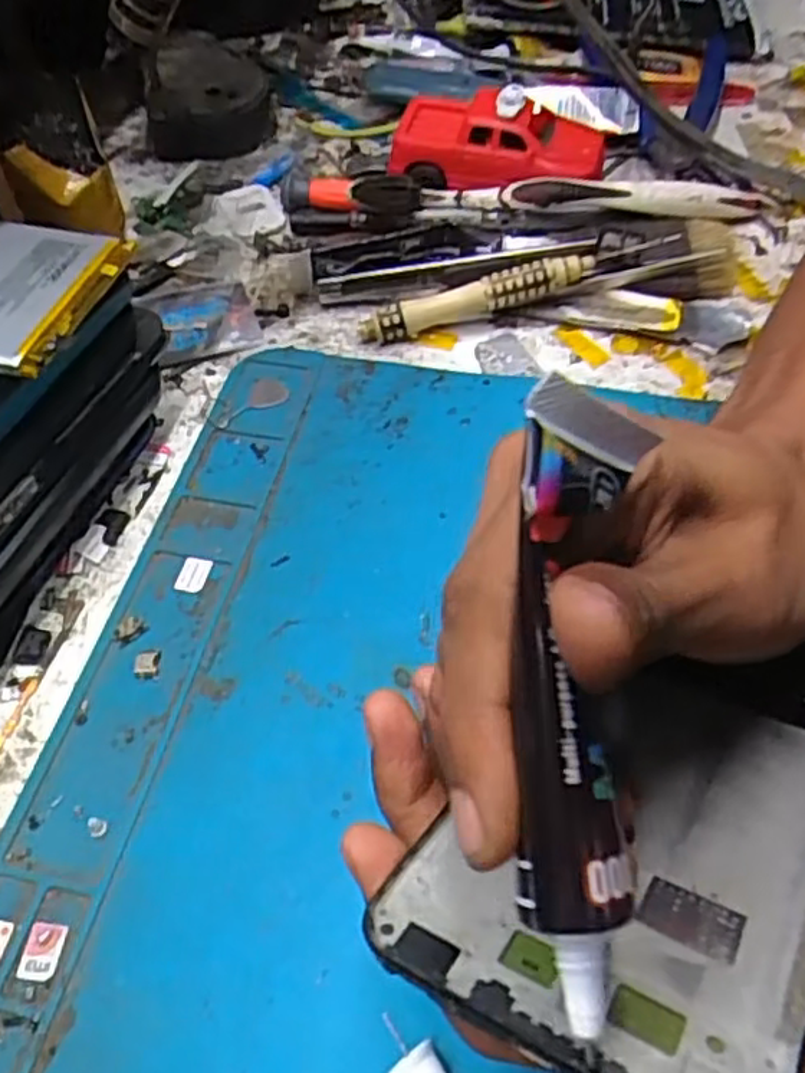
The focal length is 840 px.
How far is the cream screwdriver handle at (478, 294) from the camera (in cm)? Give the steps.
Endpoints: (359, 334), (596, 264)
Actual span ≈ 9.6 cm
Span in the image = √((596 - 359)² + (334 - 264)²) = 247 px
Distance = focal length · actual span / span in the image = 840 · 9.6 / 247 = 32.6 cm
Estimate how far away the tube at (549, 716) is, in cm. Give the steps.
Endpoints: (603, 402), (570, 1031)
Actual span ≈ 9.9 cm
Span in the image = √((603 - 570)² + (1031 - 402)²) = 630 px
Distance = focal length · actual span / span in the image = 840 · 9.9 / 630 = 13.2 cm
